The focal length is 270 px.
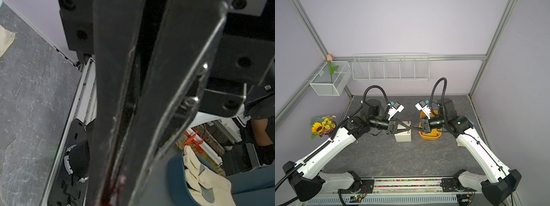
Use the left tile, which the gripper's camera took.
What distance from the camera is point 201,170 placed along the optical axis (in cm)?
84.9

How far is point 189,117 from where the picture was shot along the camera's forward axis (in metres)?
0.117

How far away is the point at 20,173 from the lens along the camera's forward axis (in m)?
0.445

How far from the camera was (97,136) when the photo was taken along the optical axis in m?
0.079

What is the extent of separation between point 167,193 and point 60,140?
36.0 centimetres

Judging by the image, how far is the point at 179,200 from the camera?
76.5cm

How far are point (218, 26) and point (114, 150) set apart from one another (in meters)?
0.046

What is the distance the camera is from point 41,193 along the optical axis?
46.0 cm

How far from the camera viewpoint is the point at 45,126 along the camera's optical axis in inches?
20.95

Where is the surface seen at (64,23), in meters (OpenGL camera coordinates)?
(-0.031, 0.031, -0.110)

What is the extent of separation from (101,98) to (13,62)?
0.525 metres

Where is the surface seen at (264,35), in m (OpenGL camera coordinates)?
(0.045, 0.023, -0.105)

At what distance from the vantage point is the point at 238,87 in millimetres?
123

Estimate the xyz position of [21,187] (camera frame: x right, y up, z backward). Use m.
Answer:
(-0.194, -0.131, -0.435)

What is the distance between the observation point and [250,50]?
4.29 inches
